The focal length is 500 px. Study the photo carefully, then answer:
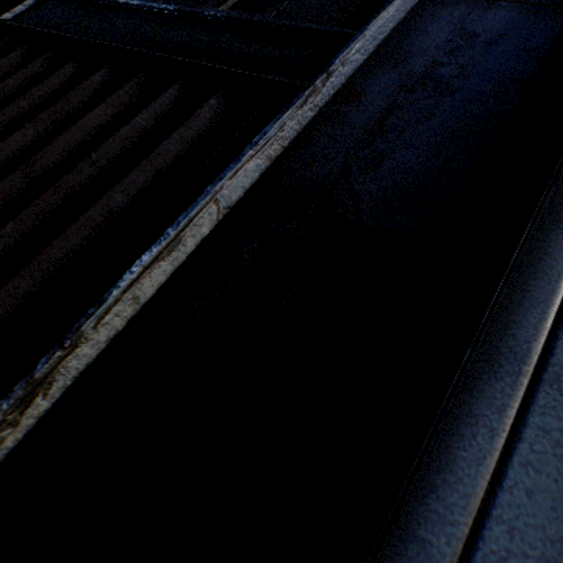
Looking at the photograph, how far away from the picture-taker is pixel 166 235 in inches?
117

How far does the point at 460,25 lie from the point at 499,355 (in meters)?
2.83

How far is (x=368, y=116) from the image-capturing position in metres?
3.36

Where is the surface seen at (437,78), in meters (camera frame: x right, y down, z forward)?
(1.13, -1.48, 3.36)

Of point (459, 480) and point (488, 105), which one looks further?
point (488, 105)

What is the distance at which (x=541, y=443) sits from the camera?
6.51 ft

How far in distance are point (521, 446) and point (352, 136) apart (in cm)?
214

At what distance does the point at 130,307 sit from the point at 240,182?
981 mm

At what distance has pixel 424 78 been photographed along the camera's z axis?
340 cm

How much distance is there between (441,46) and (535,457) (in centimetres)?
300

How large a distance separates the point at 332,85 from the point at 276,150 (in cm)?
73

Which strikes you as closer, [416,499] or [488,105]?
[416,499]

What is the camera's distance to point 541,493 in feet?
6.24

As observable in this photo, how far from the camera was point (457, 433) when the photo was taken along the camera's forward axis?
2116 mm

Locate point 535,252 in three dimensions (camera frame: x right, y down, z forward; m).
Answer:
(1.30, -0.15, 2.41)

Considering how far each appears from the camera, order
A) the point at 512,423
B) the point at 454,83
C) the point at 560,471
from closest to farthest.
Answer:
1. the point at 560,471
2. the point at 512,423
3. the point at 454,83

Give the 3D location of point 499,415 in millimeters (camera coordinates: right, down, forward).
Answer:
(921, 553, 2093)

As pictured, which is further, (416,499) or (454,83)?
(454,83)

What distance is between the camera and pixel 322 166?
3.22m

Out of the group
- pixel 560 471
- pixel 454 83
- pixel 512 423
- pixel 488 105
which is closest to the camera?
pixel 560 471

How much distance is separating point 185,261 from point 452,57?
2.44 metres

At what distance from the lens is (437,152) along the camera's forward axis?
2969mm

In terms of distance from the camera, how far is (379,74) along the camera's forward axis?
3597 mm
